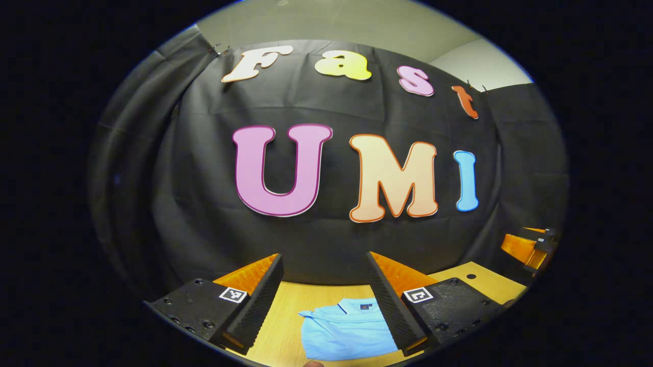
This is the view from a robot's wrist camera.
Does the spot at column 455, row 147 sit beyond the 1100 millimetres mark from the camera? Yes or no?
no
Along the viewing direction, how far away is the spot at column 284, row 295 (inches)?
16.4 inches
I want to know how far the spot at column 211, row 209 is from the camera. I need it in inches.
17.3 inches
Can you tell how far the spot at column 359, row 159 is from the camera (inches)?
18.4 inches
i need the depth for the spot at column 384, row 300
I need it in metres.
0.071 metres
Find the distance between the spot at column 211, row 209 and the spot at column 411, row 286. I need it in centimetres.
56.9 centimetres
